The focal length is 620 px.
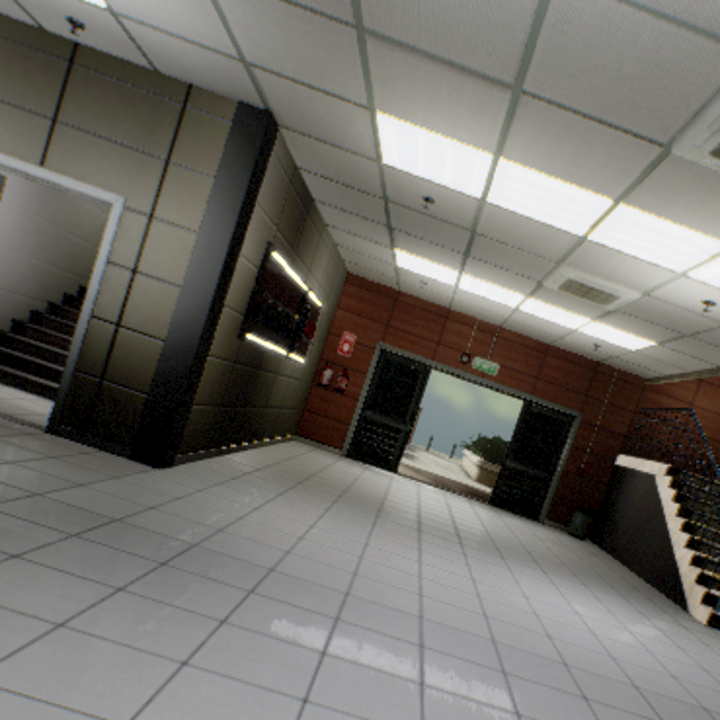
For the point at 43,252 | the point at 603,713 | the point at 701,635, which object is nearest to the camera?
the point at 603,713

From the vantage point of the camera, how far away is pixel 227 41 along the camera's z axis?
16.6ft

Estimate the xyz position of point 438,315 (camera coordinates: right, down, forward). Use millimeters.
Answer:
(1534, -765, 11976)

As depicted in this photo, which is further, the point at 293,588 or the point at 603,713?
the point at 293,588

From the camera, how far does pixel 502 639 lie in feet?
12.5

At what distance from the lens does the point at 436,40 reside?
3.91 m

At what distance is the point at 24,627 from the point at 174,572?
1.04 metres

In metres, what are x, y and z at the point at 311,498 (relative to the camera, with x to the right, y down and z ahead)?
(-0.50, 1.53, 6.70)

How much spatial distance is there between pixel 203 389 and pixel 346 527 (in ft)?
6.49

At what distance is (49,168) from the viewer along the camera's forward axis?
20.3 ft

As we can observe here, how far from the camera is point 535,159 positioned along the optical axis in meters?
4.79

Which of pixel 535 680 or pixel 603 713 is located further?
pixel 535 680

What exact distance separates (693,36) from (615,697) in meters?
3.51

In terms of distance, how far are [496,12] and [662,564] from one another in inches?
296

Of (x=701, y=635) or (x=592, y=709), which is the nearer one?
(x=592, y=709)

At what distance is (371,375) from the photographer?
12075 millimetres

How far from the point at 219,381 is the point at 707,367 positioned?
6919mm

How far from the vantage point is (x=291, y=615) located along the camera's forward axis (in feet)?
10.6

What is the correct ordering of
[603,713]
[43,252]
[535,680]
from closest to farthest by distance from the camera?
[603,713]
[535,680]
[43,252]

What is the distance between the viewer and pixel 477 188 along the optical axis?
19.0 feet

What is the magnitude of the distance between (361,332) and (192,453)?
5932mm

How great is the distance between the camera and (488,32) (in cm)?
363

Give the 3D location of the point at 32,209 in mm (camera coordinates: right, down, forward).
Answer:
(-3916, -1712, 8696)
